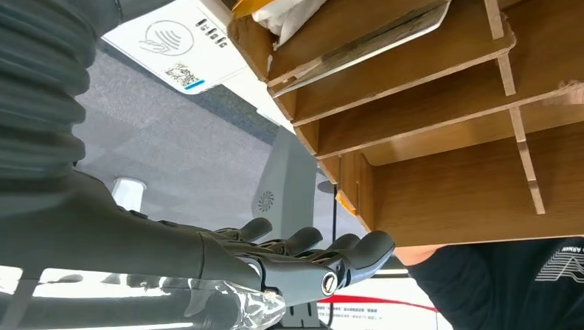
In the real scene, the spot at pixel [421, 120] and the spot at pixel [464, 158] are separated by 7.4 cm, point to point.
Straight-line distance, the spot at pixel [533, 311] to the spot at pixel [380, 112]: 75.9 cm.
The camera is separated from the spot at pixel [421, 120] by 15.8 cm.
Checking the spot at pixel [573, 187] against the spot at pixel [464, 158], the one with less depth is the spot at pixel [573, 187].
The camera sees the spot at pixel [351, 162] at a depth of 22.3 cm.
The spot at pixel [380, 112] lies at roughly 17.5 cm from the camera.
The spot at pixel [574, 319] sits 66.4 cm from the camera.
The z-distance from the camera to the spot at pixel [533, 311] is 67.7 cm.
